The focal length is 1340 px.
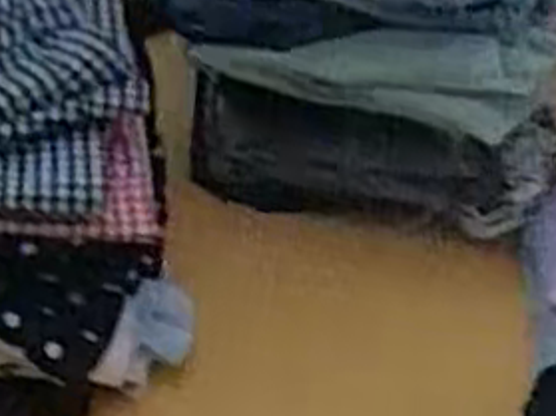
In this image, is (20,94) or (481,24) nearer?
(20,94)

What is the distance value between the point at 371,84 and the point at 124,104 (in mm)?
189

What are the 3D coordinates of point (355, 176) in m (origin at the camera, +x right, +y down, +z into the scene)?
(0.051, -0.021, 0.888)

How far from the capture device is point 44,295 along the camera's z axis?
69.7 centimetres

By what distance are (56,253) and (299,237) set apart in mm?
256

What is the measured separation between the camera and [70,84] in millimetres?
709

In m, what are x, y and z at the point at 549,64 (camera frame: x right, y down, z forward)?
(0.179, -0.095, 0.892)

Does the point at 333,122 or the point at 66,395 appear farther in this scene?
the point at 333,122

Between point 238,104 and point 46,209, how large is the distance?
0.240 m

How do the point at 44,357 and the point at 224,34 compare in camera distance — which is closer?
the point at 44,357

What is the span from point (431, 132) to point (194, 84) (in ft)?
0.544

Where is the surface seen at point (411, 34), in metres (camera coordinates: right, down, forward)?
(0.081, -0.106, 0.819)

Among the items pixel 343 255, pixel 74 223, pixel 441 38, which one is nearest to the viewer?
pixel 74 223

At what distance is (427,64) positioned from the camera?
823 millimetres

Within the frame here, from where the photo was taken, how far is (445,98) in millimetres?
828

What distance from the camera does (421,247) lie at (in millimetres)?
883

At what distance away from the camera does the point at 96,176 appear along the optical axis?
27.34 inches

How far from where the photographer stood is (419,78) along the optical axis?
82.8 cm

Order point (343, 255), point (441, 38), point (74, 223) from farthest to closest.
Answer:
point (343, 255) > point (441, 38) > point (74, 223)

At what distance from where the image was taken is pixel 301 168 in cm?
89.6

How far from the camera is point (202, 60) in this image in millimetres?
889

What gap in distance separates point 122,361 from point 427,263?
9.54 inches

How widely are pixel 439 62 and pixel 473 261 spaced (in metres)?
0.136
